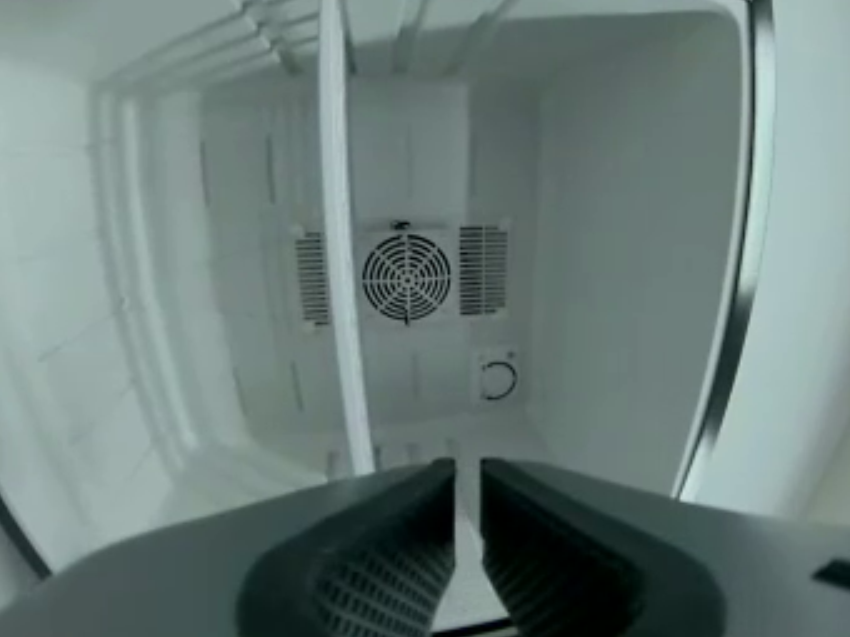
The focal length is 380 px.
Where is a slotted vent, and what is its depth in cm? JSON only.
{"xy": [481, 256], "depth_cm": 35.6}
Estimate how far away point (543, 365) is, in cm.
35.3
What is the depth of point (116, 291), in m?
0.254
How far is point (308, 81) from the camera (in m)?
0.282
